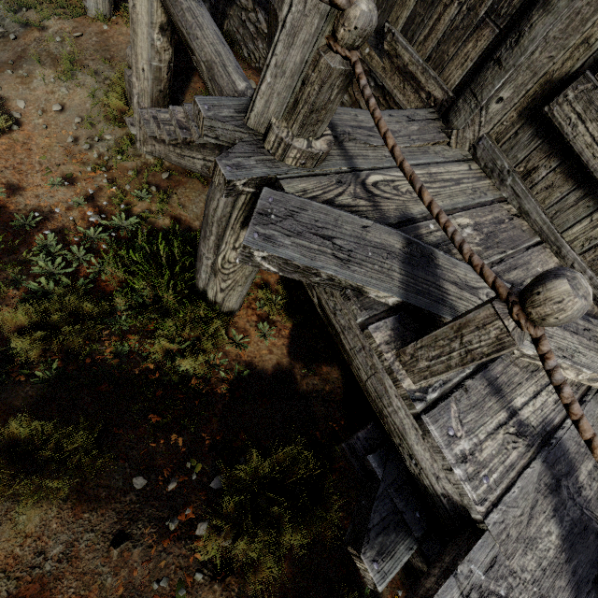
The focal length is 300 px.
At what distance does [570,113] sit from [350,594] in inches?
161

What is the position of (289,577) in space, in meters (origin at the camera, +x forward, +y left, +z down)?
(2.32, 0.08, 2.17)

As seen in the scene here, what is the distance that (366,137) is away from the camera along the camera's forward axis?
2.38m

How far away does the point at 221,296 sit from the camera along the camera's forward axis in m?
3.41

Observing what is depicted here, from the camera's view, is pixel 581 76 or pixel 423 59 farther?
pixel 423 59

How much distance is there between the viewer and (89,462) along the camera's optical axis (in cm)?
233

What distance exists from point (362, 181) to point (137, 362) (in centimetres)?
287

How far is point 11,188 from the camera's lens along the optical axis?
12.2ft

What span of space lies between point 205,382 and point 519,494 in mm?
2807

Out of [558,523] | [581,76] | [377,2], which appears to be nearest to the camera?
[558,523]

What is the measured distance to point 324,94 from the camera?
166 centimetres

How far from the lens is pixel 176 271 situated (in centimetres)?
358

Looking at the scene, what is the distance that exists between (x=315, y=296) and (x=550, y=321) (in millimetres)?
1112

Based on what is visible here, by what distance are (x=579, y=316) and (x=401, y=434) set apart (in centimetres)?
96

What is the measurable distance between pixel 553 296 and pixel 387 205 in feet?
4.26

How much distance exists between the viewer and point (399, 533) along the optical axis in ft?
5.37

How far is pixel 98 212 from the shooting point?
391cm

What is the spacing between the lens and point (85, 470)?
2.26m

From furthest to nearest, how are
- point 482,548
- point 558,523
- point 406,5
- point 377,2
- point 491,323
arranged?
point 377,2 → point 406,5 → point 558,523 → point 482,548 → point 491,323

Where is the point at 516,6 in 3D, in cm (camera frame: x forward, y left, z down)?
(247, -180, -242)

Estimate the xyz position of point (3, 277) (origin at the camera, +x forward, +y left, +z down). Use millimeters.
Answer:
(3178, 3143, -233)

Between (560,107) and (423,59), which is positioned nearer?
(560,107)

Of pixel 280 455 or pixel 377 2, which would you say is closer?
pixel 280 455
